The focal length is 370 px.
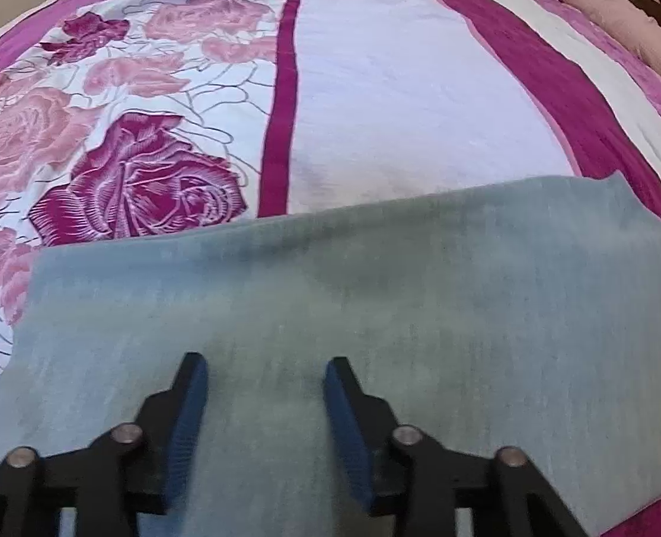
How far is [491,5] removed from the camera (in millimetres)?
475

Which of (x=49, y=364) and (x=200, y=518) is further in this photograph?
(x=49, y=364)

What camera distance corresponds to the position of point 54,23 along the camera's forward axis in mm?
264

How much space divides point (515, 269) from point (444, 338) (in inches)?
2.12

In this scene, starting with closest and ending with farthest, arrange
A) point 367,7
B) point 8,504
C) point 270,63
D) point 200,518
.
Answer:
point 8,504
point 200,518
point 270,63
point 367,7

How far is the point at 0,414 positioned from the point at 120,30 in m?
0.349

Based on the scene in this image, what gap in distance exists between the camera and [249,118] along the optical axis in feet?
0.637

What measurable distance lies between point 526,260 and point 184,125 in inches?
7.70

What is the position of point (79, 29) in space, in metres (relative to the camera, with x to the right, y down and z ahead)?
(-0.247, -0.257, 0.251)

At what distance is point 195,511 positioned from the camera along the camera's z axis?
0.302 feet

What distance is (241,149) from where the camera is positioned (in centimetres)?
18.0

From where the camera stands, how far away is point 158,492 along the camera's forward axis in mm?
57

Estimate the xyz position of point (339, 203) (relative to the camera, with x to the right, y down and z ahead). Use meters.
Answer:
(0.005, -0.031, 0.172)

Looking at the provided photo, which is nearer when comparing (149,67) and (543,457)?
(543,457)

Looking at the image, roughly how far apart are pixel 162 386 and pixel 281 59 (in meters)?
0.234

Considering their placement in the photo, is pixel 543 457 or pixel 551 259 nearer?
pixel 543 457

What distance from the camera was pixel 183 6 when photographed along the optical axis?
0.283m

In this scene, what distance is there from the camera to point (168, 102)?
193mm

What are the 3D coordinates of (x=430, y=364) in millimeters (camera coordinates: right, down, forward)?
(39, 36, 132)

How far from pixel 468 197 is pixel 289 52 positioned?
17.9 centimetres

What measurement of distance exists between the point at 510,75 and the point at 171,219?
0.317 metres

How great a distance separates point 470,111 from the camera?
228mm

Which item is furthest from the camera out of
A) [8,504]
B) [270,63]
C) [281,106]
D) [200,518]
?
[270,63]
